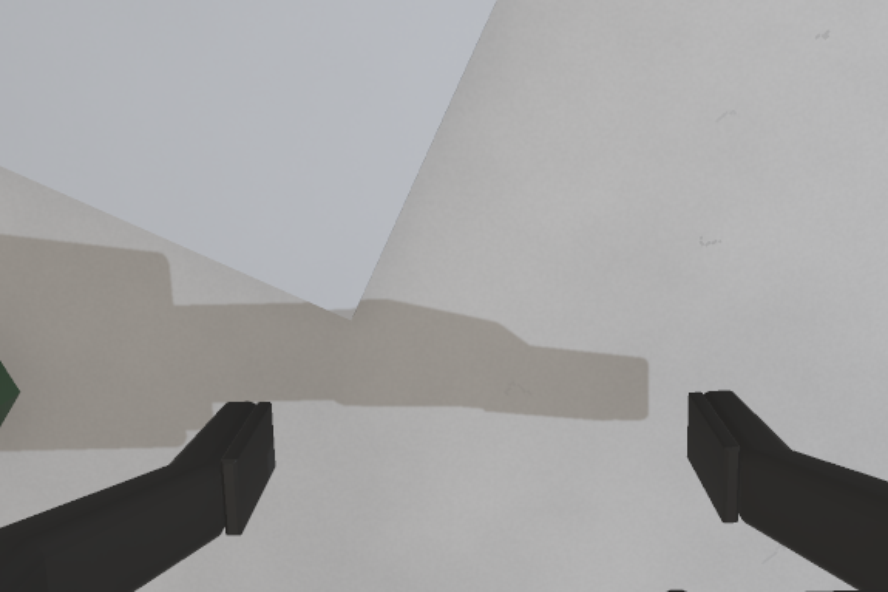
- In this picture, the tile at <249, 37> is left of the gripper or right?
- Left
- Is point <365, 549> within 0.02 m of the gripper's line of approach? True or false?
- False
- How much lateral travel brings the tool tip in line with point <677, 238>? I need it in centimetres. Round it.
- Right 4 cm
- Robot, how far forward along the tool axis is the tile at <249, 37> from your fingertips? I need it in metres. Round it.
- Approximately 0.01 m
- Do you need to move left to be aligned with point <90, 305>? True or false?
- True
